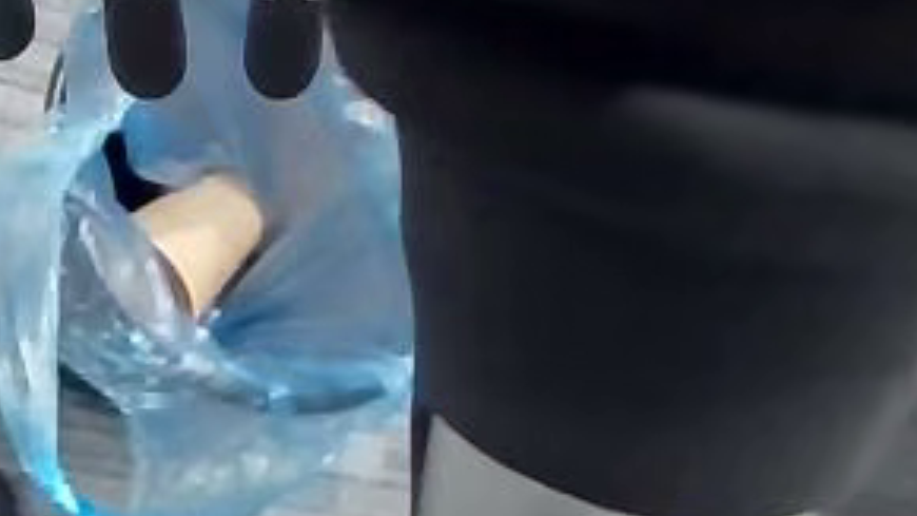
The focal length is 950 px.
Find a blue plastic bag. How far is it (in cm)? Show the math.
Pixel: (245, 403)
Opposite edges: (63, 61), (316, 474)
Apparent size = √((316 − 63)² + (474 − 61)²) = 484 px
Physical size ≈ 20.6 cm
Depth = focal length × physical size ÷ apparent size = 950 × 20.6 ÷ 484 = 40.4 cm
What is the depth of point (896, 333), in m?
0.063
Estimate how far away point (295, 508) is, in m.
0.660
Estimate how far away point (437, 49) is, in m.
0.061
